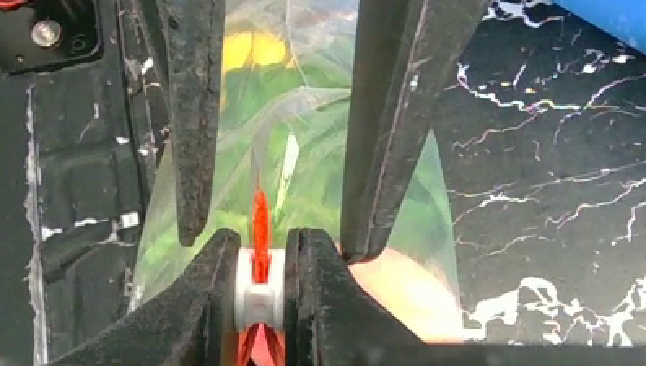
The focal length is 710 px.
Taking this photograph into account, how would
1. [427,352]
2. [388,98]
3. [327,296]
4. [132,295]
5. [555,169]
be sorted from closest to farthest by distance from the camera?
[427,352], [327,296], [388,98], [132,295], [555,169]

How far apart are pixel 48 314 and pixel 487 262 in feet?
0.85

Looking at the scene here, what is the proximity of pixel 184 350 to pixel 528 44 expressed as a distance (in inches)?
16.54

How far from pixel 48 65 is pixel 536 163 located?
0.32 meters

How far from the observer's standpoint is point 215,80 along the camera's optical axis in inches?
4.73

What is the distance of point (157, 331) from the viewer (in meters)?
0.09

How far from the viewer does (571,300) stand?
1.334ft

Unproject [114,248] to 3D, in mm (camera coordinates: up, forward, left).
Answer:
(-39, 427, 127)

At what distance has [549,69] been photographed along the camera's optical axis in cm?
45.3

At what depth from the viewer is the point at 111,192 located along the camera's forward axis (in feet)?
1.44

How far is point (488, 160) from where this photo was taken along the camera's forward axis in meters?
0.43

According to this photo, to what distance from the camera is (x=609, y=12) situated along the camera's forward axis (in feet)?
1.40

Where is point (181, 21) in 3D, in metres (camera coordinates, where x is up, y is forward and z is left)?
(0.026, 0.114, 0.023)

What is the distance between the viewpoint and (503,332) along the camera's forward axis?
1.320 feet

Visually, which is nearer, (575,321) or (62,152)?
(575,321)

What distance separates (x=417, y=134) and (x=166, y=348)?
6.3 centimetres

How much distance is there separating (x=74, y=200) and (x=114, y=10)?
13.7 cm

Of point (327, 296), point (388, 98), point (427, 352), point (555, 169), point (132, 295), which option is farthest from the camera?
point (555, 169)

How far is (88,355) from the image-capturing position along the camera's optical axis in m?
0.08

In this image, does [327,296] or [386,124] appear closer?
[327,296]

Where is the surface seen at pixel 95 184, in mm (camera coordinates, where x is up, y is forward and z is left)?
(-1, 440, 143)

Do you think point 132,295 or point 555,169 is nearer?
point 132,295
